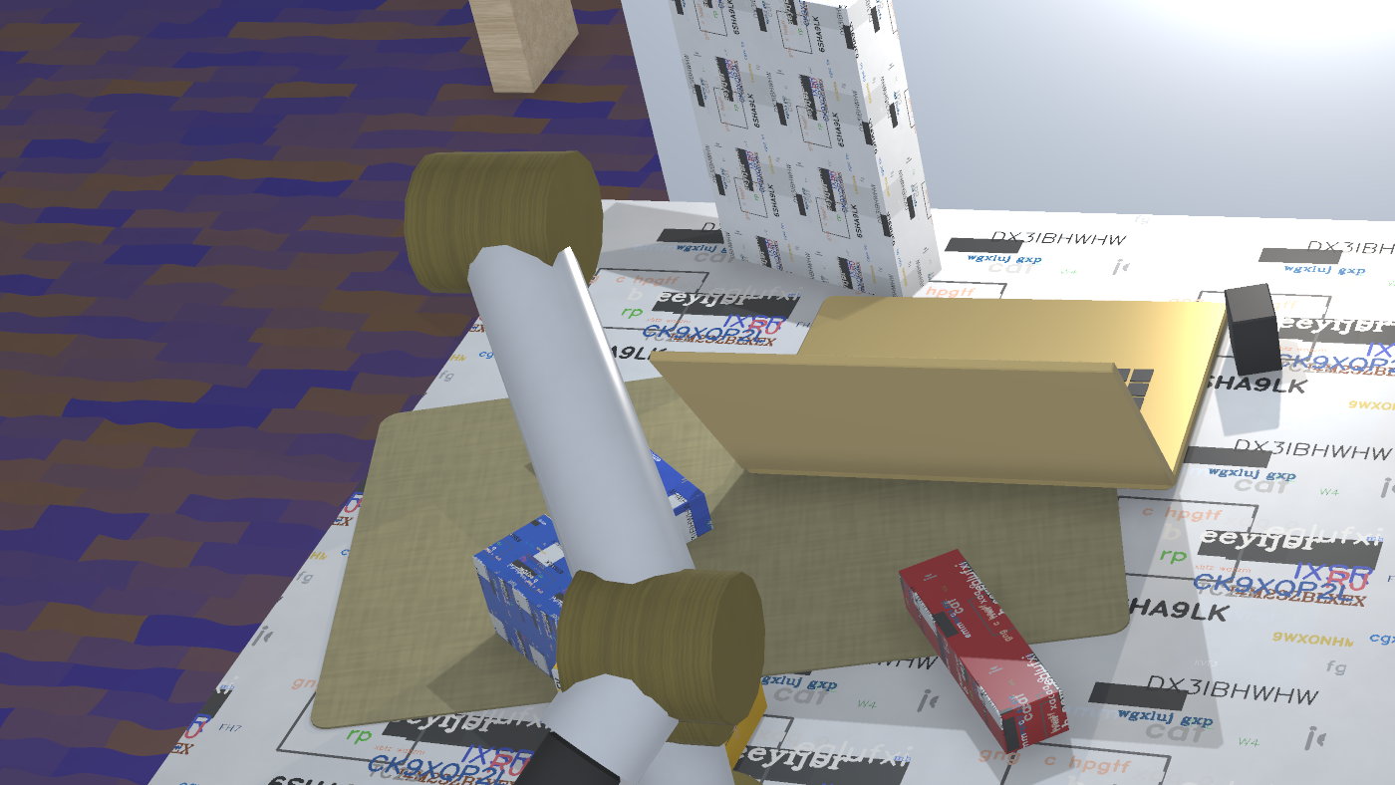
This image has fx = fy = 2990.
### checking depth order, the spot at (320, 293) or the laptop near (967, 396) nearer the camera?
The laptop near (967, 396)

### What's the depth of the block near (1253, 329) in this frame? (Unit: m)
2.34 m

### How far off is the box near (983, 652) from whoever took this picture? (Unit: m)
2.10 m

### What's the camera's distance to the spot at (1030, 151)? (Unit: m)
2.87 m

